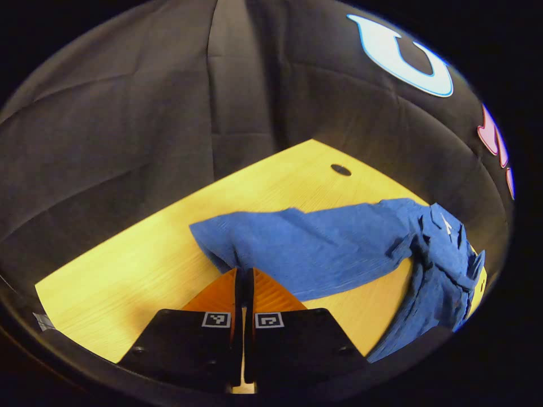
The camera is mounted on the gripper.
Query: Estimate the camera's range to point [297, 127].
Result: 56.8 centimeters
Query: Where along the depth axis is point [222, 82], counting from the camera?
Result: 43.4 centimeters
Query: What's the z-distance of point [378, 137] from the camera?
Result: 42.7 centimeters
